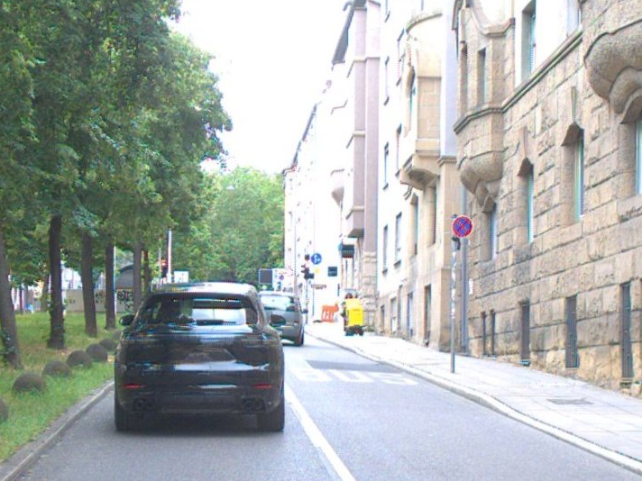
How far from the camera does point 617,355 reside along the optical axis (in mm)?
23971

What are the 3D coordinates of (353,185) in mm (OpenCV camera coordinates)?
(1432, -2371, 66167)

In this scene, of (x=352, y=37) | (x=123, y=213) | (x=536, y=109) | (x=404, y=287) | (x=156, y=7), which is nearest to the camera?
(x=156, y=7)

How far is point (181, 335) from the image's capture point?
15701mm

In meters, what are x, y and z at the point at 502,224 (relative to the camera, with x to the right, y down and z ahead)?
(4.12, -0.32, 33.34)

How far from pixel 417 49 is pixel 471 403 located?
23.4 metres

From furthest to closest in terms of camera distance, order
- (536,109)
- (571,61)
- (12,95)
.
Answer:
(536,109) > (571,61) > (12,95)

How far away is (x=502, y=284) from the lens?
33.2m

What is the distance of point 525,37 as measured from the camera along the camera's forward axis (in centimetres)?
3213

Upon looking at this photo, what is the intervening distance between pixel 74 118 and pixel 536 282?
388 inches

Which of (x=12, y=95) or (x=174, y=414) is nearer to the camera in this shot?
(x=174, y=414)

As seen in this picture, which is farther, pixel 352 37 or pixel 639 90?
pixel 352 37

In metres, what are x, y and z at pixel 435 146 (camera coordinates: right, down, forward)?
(3.40, -2.65, 43.68)

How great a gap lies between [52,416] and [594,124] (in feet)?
41.2

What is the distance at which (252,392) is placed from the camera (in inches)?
615

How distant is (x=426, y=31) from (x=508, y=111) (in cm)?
1202

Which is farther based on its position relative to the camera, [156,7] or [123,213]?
[123,213]

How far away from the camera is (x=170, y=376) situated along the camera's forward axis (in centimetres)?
1569

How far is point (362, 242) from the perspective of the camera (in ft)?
214

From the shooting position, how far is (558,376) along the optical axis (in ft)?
86.5

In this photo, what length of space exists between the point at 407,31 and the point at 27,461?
112 feet

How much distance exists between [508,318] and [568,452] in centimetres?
1715

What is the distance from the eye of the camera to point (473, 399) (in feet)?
75.0
